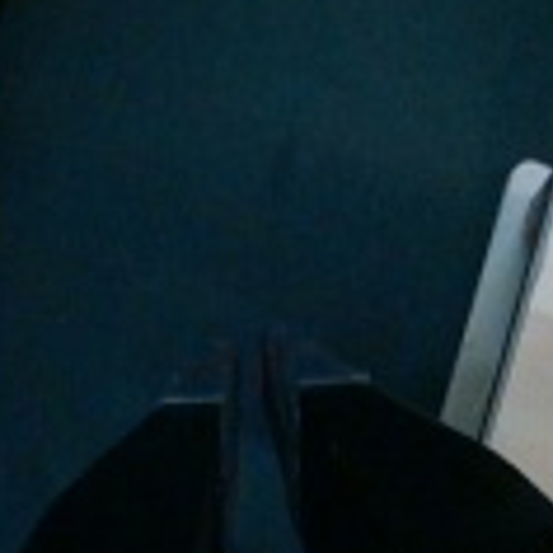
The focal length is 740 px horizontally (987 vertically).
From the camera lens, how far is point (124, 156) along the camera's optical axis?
24.4 centimetres

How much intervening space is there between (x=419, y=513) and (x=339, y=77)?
0.167 meters

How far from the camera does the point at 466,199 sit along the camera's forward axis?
0.743 feet

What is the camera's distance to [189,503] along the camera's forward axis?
3.43 inches

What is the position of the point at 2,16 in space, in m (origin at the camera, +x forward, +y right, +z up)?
(0.254, -0.098, 0.070)

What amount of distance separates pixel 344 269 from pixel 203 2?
0.082 meters

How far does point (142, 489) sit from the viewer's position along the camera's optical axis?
0.090 metres

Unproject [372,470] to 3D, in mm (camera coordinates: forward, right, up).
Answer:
(92, 12, -18)

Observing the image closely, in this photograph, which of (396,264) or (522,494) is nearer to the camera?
(522,494)

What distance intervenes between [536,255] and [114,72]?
16.4cm

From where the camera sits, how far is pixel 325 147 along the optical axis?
23.4 centimetres

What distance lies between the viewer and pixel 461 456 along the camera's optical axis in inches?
3.65

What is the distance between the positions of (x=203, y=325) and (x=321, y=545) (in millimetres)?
123

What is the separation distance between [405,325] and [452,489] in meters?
0.142

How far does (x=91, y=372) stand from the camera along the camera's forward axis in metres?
0.240

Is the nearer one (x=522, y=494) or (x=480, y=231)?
(x=522, y=494)

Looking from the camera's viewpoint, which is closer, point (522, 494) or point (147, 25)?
point (522, 494)

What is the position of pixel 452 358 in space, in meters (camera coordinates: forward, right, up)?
(0.224, 0.052, -0.018)

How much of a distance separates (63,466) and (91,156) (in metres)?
0.078

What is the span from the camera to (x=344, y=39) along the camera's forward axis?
0.235m

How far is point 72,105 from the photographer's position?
9.76 inches
